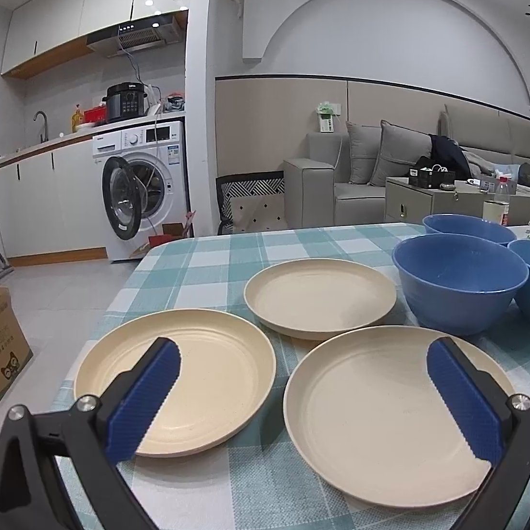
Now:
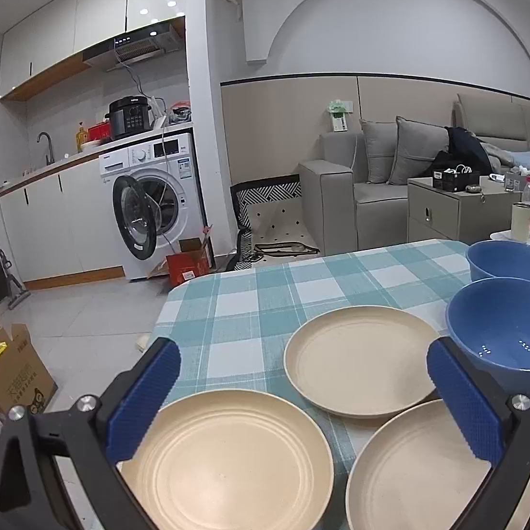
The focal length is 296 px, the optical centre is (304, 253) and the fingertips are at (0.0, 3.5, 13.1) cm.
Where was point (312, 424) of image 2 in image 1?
[261, 334]
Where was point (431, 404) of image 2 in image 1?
[379, 329]
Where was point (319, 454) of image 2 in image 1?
[264, 360]
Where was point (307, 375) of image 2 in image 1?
[265, 307]
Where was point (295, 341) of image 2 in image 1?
[257, 280]
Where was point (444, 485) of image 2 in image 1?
[388, 403]
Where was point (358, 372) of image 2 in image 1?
[312, 307]
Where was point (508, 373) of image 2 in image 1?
[445, 294]
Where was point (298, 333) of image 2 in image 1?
[261, 274]
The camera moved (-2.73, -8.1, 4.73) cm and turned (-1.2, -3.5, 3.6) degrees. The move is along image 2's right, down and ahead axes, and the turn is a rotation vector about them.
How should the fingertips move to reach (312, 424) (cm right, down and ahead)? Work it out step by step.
Match in image 1: (261, 334)
Lens distortion: too large to triangulate
Depth by eye ≈ 23.9 cm
Right of the camera ≈ 0.8 cm
Down from the camera ≈ 15.8 cm
From the fingertips = (right, down, depth) − fingertips = (0.8, 15.8, 23.9) − (0.0, 3.5, 13.1) = (0.8, 12.3, 10.8) cm
Between the fingers? no
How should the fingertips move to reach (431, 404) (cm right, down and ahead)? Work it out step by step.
Match in image 1: (379, 329)
Lens distortion: too large to triangulate
Depth by eye ≈ 23.8 cm
Right of the camera ≈ 12.3 cm
Down from the camera ≈ 14.6 cm
From the fingertips = (right, down, depth) − fingertips = (12.3, 14.6, 23.8) − (0.0, 3.5, 13.1) = (12.3, 11.1, 10.7) cm
Between the fingers? no
